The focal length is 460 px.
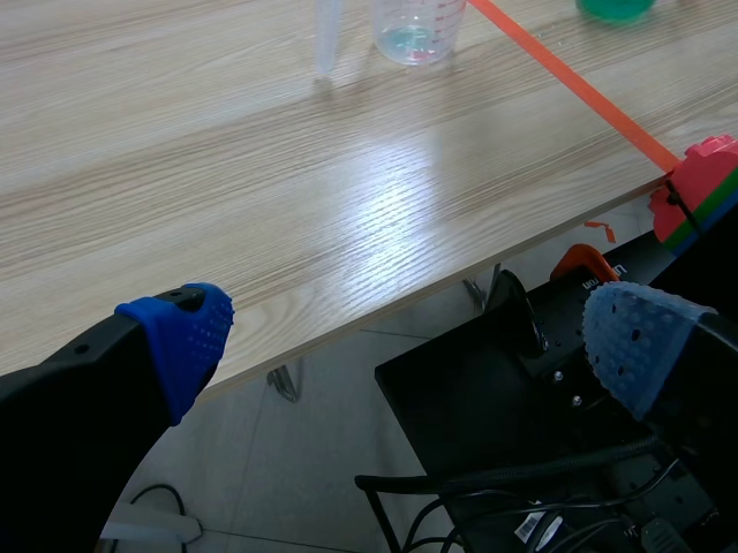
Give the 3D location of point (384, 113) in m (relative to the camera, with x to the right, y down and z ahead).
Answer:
(0.009, -0.140, 0.367)

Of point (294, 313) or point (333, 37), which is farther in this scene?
point (333, 37)

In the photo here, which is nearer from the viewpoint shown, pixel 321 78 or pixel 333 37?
pixel 333 37

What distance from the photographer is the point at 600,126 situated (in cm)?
36.4

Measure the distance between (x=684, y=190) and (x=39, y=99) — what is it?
512 millimetres

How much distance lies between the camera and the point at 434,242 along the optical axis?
305 millimetres

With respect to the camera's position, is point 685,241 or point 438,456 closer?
point 685,241

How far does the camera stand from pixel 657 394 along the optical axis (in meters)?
0.088

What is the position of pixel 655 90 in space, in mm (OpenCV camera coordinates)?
(245, -169, 388)

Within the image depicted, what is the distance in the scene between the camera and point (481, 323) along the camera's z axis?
1.722ft

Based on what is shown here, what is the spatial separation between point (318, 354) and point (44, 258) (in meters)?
0.750

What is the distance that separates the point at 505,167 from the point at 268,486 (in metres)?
0.790

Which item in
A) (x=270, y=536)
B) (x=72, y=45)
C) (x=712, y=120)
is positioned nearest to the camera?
(x=712, y=120)

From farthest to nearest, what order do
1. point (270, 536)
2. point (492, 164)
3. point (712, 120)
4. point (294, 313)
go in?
point (270, 536)
point (712, 120)
point (492, 164)
point (294, 313)

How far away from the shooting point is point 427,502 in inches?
34.41

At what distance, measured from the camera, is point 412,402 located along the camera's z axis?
49.2 cm

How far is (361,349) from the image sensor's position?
3.366 feet

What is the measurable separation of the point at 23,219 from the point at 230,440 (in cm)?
71.7

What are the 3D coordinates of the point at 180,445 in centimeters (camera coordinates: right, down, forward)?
(-39.2, 32.6, 91.9)

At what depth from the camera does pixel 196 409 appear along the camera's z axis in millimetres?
954

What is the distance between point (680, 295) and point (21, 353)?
454 millimetres

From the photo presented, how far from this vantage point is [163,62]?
39.8cm

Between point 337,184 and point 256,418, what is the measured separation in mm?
745
